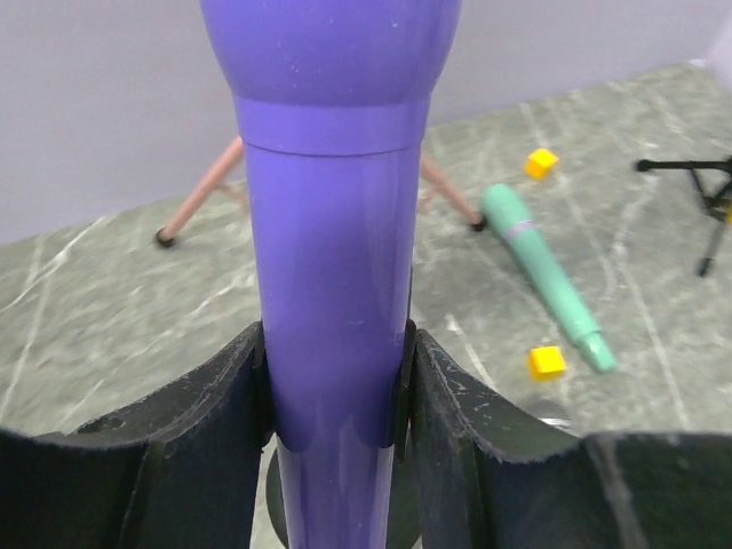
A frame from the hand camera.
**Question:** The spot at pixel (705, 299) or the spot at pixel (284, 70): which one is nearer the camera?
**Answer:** The spot at pixel (284, 70).

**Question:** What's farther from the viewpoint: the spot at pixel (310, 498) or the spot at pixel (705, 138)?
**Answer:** The spot at pixel (705, 138).

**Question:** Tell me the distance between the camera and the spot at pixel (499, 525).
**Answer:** Roughly 5.7 cm.

